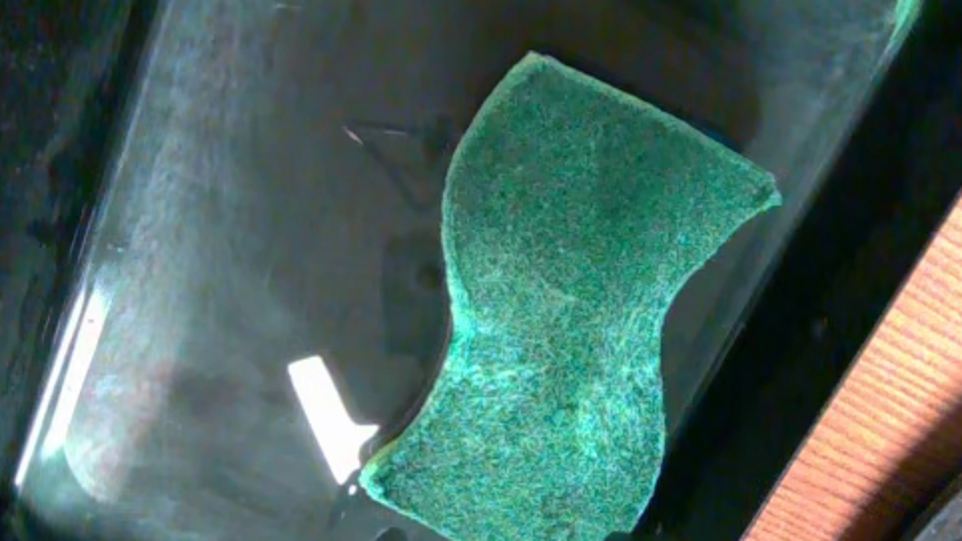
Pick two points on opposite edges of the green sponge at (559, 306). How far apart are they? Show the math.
Real size ~ 11.1 cm
Edge pixels: (458, 539), (648, 106)
Apparent size = sqrt((648 - 458)**2 + (539 - 106)**2) = 473 px
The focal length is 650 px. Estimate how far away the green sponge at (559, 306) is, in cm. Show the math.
Distance from the camera = focal length * real size / apparent size = 650 * 11.1 / 473 = 15.3 cm
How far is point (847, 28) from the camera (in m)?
0.16
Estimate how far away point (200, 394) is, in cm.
18.1
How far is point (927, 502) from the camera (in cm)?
20.6
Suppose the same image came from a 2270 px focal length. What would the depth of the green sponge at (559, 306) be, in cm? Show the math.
Distance from the camera = focal length * real size / apparent size = 2270 * 11.1 / 473 = 53.3 cm
